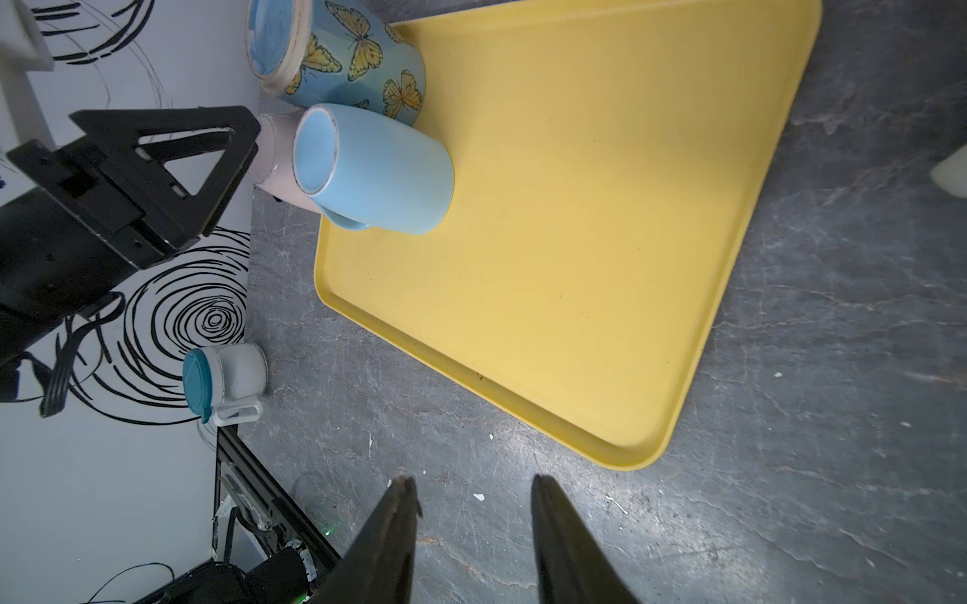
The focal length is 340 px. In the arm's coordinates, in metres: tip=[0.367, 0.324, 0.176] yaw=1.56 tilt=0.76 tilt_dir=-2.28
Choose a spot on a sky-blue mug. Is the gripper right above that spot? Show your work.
Sky-blue mug: at (374, 170)
Going straight down, the gripper lands at: (611, 379)
Offset right in the picture ≈ -0.137 m
Offset up in the picture ≈ 0.135 m
Picture right, in the arm's axes = (cos(yaw), sin(yaw)) = (cos(1.56), sin(1.56)) = (0.011, 1.000)
Picture up, in the arm's axes = (-sin(yaw), cos(yaw)) = (-1.000, 0.011)
Move = offset right × picture right + offset up × picture up = -0.137 × (0.011, 1.000) + 0.135 × (-1.000, 0.011) = (-0.137, -0.136) m
New position = tip + move = (0.367, 0.324) + (-0.137, -0.136) = (0.230, 0.188) m
Length of the move = √((-0.137)² + (-0.136)²) = 0.193 m
Lined up (within 0.02 m)? 0.193 ≥ 0.02, so no
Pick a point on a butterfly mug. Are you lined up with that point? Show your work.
Butterfly mug: at (324, 53)
Going straight down, the gripper lands at: (611, 379)
Offset right in the picture ≈ -0.161 m
Offset up in the picture ≈ 0.208 m
Picture right, in the arm's axes = (cos(yaw), sin(yaw)) = (cos(1.56), sin(1.56)) = (0.011, 1.000)
Picture up, in the arm's axes = (-sin(yaw), cos(yaw)) = (-1.000, 0.011)
Move = offset right × picture right + offset up × picture up = -0.161 × (0.011, 1.000) + 0.208 × (-1.000, 0.011) = (-0.210, -0.159) m
New position = tip + move = (0.367, 0.324) + (-0.210, -0.159) = (0.157, 0.165) m
Length of the move = √((-0.210)² + (-0.159)²) = 0.263 m
Lined up (within 0.02 m)? 0.263 ≥ 0.02, so no
